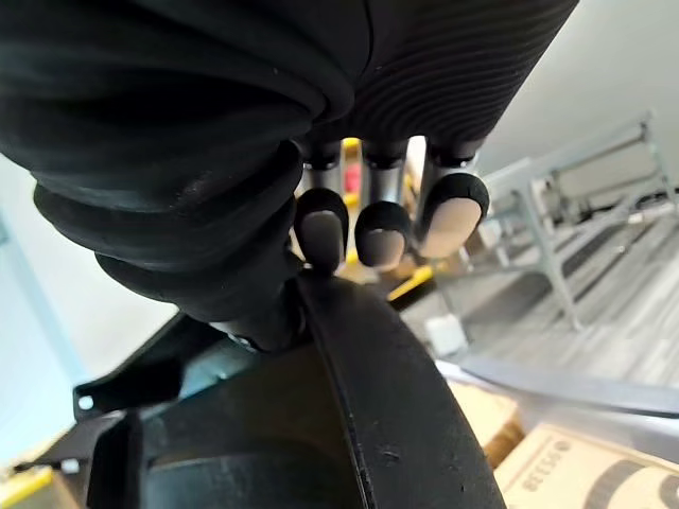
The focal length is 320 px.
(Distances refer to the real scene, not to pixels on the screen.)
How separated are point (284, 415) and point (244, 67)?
0.338 ft

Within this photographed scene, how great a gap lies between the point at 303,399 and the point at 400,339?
0.038m

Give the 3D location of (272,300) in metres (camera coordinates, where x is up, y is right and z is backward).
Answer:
(-0.009, -0.017, -0.092)

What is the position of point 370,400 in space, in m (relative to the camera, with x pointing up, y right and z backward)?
(-0.033, 0.010, -0.082)

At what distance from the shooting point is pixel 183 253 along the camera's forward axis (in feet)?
0.216

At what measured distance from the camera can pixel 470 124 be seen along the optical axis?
0.274 feet

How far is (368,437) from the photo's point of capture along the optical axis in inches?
2.98

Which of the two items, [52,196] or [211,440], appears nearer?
[52,196]

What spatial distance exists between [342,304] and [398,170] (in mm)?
54

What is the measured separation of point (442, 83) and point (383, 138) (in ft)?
0.082

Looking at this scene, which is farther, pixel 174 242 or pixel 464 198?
pixel 464 198

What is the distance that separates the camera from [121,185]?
0.172 feet

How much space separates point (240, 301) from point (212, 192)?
3.2 centimetres

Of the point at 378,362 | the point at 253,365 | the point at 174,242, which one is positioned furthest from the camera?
the point at 253,365

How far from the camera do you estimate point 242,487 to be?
12.7 centimetres

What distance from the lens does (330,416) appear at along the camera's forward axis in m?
0.099

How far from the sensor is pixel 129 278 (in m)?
0.075

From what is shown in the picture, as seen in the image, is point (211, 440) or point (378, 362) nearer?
point (378, 362)

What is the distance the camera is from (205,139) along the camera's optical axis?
0.051m

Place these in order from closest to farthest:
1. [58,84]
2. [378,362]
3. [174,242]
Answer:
[58,84] → [174,242] → [378,362]

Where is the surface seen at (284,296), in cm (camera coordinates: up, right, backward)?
(-0.9, -1.4, -9.8)

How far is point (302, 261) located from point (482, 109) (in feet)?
0.205

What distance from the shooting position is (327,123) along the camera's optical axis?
85 mm
